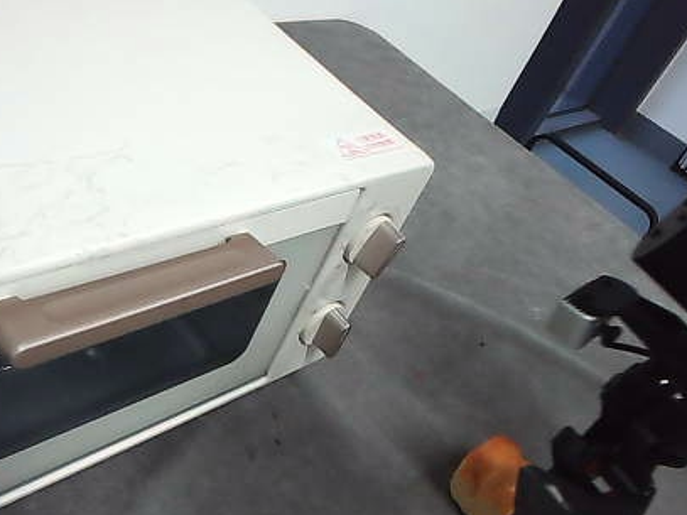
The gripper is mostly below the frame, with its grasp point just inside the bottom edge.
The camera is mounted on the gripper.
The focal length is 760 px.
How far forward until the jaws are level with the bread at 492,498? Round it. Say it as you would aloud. thirty-three centimetres
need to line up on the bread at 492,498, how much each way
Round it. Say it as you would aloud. sixteen centimetres to the right, twenty-three centimetres down
